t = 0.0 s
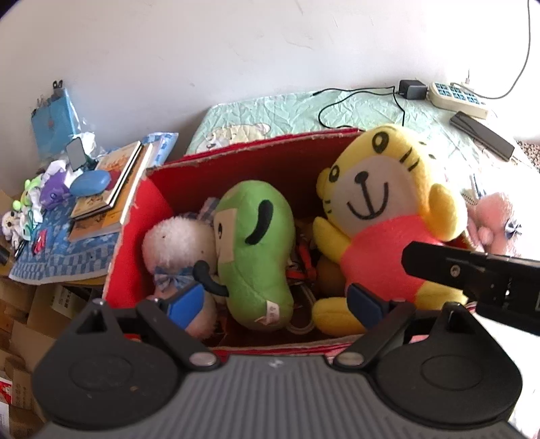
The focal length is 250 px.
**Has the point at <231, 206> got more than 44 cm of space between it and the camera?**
No.

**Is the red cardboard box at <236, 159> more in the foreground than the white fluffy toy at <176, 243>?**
No.

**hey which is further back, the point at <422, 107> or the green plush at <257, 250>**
point at <422, 107>

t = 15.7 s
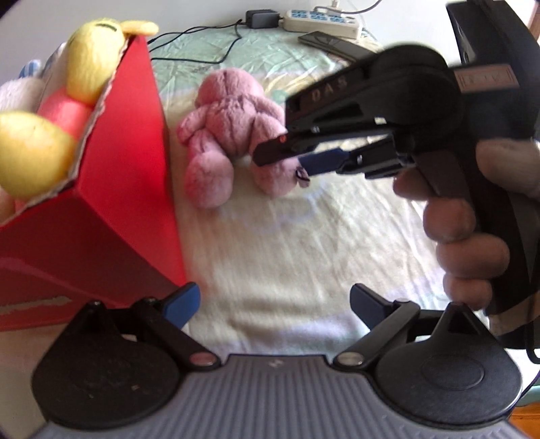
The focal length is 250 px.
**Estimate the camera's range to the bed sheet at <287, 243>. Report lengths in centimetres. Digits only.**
18.6

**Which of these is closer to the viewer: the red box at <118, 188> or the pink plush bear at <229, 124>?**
red box

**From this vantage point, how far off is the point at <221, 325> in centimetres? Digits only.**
15.5

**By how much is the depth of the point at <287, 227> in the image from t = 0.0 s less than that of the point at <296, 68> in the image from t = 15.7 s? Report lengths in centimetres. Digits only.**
10.3

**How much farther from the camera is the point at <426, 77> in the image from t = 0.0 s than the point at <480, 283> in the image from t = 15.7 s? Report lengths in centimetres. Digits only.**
40.2

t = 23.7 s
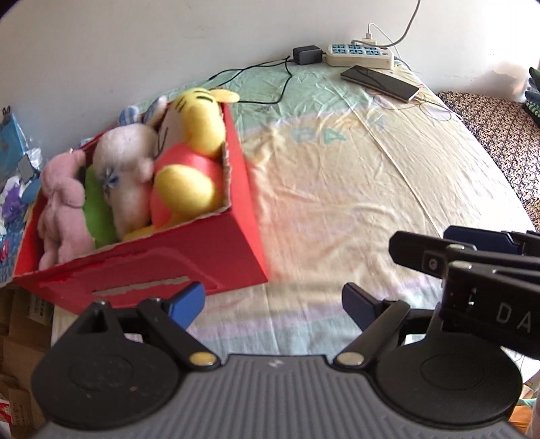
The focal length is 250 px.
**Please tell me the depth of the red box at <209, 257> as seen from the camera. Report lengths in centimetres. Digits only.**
18.9

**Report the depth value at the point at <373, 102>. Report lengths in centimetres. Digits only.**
40.3

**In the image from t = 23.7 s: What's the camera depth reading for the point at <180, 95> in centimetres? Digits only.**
20.6

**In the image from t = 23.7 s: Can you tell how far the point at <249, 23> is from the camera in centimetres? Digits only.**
46.5

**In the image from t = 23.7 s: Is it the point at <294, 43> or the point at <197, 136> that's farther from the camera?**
point at <294, 43>

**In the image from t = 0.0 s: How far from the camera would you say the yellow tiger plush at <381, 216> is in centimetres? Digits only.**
17.1

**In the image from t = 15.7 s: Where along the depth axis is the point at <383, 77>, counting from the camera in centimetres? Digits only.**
7.7

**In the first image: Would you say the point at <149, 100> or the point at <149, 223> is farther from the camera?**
point at <149, 100>

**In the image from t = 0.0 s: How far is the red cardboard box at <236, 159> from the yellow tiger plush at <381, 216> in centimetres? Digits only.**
15.4

